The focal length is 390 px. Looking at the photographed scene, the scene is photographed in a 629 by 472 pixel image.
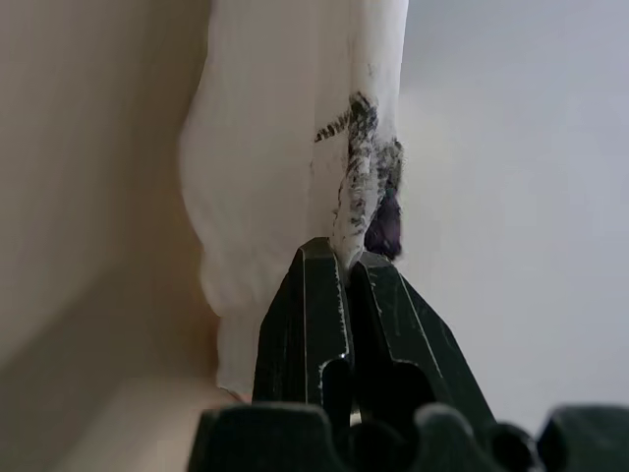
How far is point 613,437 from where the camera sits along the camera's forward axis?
4.3cm

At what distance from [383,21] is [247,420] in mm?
66

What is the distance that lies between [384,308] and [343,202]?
0.021 m

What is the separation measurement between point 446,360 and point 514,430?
12mm

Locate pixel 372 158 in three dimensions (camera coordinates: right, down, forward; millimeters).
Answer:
(11, -14, 71)

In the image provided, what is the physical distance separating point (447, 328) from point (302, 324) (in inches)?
0.96

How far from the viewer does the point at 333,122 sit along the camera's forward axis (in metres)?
0.078

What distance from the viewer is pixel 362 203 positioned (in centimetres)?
7.2

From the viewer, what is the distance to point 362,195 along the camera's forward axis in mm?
72

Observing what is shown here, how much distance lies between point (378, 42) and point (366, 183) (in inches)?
0.97

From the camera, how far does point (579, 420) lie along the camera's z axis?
0.150 ft

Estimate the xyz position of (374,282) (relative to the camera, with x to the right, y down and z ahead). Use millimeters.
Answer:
(11, 8, 70)

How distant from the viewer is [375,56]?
0.222 feet

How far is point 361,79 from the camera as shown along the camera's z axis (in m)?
0.068

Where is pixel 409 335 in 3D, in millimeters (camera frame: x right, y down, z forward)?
(16, 16, 63)

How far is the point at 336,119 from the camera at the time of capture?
76 mm

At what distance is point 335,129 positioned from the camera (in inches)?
3.00

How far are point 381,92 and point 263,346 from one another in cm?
4.9
